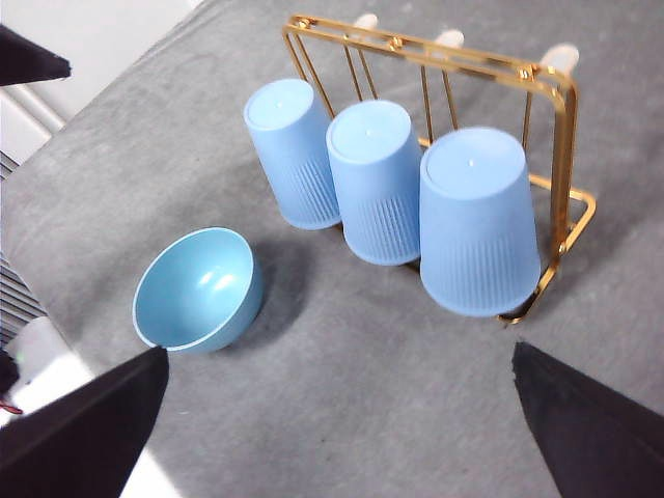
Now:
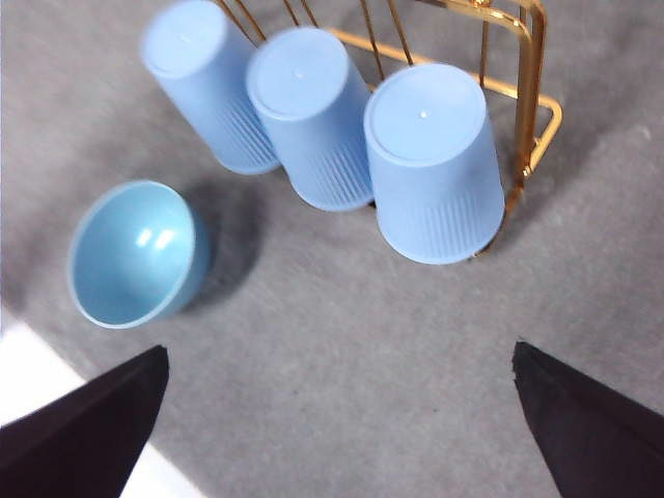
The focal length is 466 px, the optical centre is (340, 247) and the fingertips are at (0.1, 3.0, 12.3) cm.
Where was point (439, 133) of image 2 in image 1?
[483, 175]
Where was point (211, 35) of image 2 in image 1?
[301, 101]
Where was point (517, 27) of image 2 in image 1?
[554, 97]
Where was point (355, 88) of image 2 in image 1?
[414, 147]
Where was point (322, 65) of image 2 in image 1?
[388, 125]
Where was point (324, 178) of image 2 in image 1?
[377, 228]
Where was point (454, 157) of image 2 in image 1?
[496, 194]
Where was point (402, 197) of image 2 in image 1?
[446, 232]
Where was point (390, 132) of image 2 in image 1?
[442, 173]
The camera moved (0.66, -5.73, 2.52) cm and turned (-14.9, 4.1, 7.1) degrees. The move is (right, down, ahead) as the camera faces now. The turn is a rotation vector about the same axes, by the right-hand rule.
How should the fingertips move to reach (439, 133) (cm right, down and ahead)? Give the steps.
Match in image 1: (483, 175)
Lens distortion: small
With the camera's turn undone = (483, 175) rotated by (14.9, -4.1, -7.1) degrees = (439, 29)
Parallax in y = 29 - 133 = -104 px
Pixels from centre = 29 - 247 = -218 px
Depth = (focal length * move down - pixels from centre * move ahead) / parallax = (466 * (-5.73) - (-218) * 2.52) / (-104) = (-2670.18 - (-549.36)) / (-104) = -2120.82 / (-104) = 20.4 cm
Right of the camera = (x - centre x) * depth / focal length = (439 - 340) * 20.4 / 466 = 4.3 cm
Down from the camera = (y - centre y) * depth / focal length = (133 - 247) * 20.4 / 466 = -5.0 cm
Offset = (right, down, depth) - fingertips = (4.3, -5.0, 20.4) - (0.1, 3.0, 12.3) = (4.2, -8.0, 8.1) cm
Between the fingers? no
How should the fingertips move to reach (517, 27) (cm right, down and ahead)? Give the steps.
Match in image 1: (554, 97)
Lens distortion: small
With the camera's turn undone = (554, 97) rotated by (14.9, -4.1, -7.1) degrees = (511, -73)
Parallax in y = -73 - 27 = -100 px
Pixels from centre = -73 - 247 = -320 px
Depth = (focal length * move down - pixels from centre * move ahead) / parallax = (466 * (-5.73) - (-320) * 2.52) / (-100) = (-2670.18 - (-806.4)) / (-100) = -1863.78 / (-100) = 18.6 cm
Right of the camera = (x - centre x) * depth / focal length = (517 - 340) * 18.6 / 466 = 7.1 cm
Down from the camera = (y - centre y) * depth / focal length = (27 - 247) * 18.6 / 466 = -8.8 cm
Offset = (right, down, depth) - fingertips = (7.1, -8.8, 18.6) - (0.1, 3.0, 12.3) = (7.0, -11.8, 6.3) cm
Between the fingers? no
